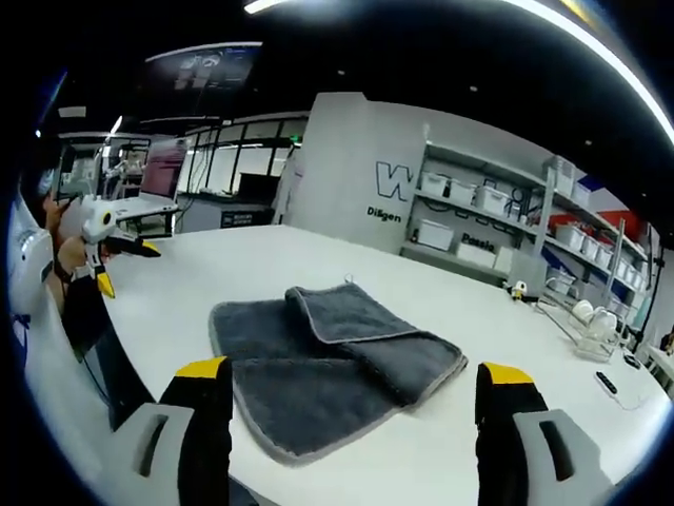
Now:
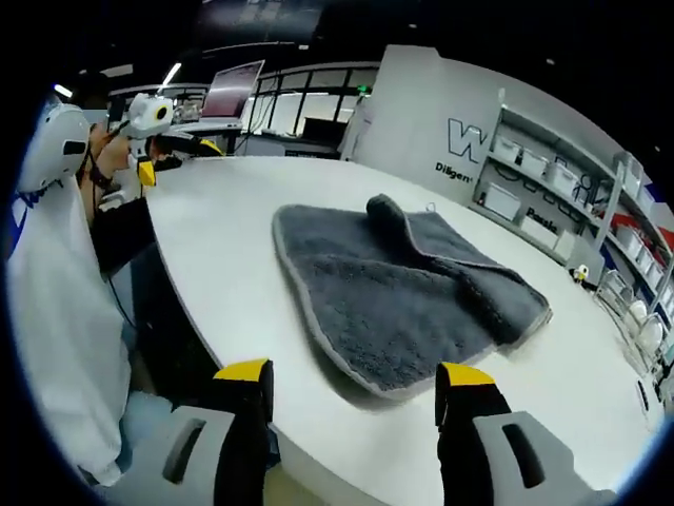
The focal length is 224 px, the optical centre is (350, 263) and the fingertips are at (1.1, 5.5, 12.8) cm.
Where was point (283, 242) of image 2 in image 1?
[219, 347]
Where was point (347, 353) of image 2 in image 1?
[272, 434]
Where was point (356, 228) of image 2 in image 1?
[277, 319]
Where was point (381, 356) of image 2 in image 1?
[296, 432]
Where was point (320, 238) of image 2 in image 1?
[247, 339]
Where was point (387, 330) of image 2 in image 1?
[299, 414]
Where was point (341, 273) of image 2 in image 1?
[264, 374]
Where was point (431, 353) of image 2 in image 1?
[334, 426]
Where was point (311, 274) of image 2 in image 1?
[242, 377]
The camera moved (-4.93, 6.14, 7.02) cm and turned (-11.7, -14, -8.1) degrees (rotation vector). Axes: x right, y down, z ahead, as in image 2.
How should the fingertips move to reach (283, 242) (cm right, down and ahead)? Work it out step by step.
Match in image 1: (219, 347)
Lens distortion: too large to triangulate
Estimated depth: about 23.6 cm
Right of the camera: about -7.3 cm
Down from the camera: about -2.2 cm
From the fingertips = (right, down, depth) - fingertips = (-7.3, -2.2, 23.6) - (1.1, 5.5, 12.8) = (-8.4, -7.7, 10.8) cm
Between the fingers? no
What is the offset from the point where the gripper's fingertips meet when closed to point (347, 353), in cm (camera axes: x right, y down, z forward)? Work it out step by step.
Match in image 1: (272, 434)
Lens distortion: too large to triangulate
Estimated depth: about 13.6 cm
Right of the camera: about -0.2 cm
Down from the camera: about 5.8 cm
From the fingertips = (right, down, depth) - fingertips = (-0.2, 5.8, 13.6) - (1.1, 5.5, 12.8) = (-1.3, 0.3, 0.8) cm
Between the fingers? maybe
